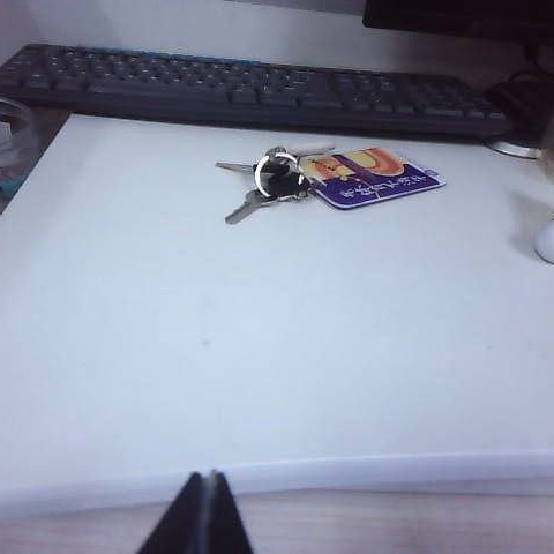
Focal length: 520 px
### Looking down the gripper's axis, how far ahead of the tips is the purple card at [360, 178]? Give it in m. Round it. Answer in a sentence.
Projected onto the approach axis, the distance from the fingertips to the purple card at [360, 178] comes to 0.30 m.

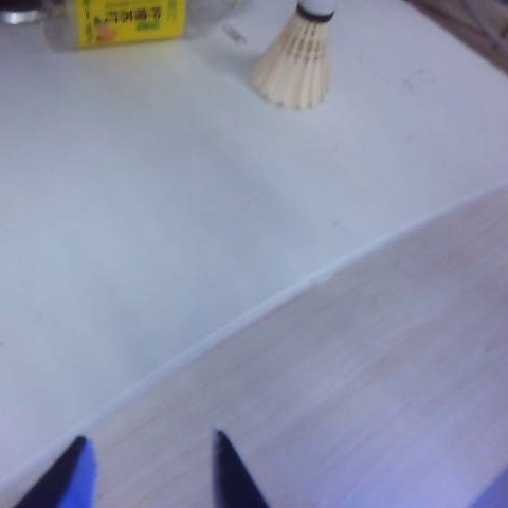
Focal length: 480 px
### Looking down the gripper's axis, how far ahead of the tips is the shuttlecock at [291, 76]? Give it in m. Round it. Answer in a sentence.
Projected onto the approach axis, the distance from the fingertips to the shuttlecock at [291, 76] comes to 0.31 m.

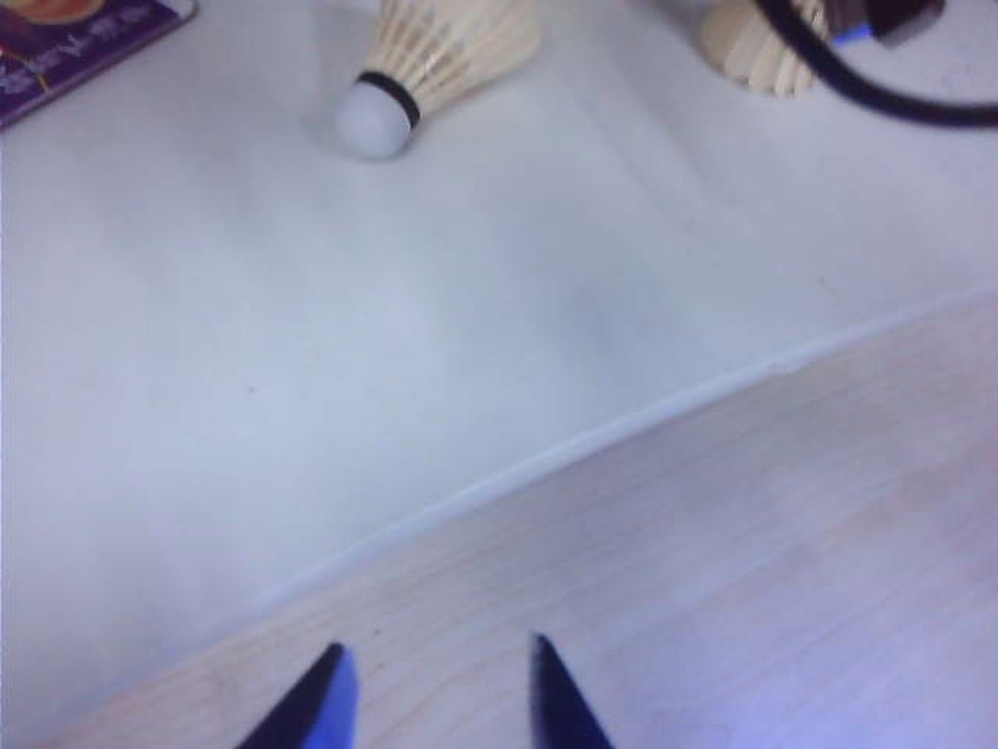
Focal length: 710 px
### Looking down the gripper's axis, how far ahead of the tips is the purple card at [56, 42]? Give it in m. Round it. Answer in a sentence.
Projected onto the approach axis, the distance from the fingertips to the purple card at [56, 42] comes to 0.22 m.

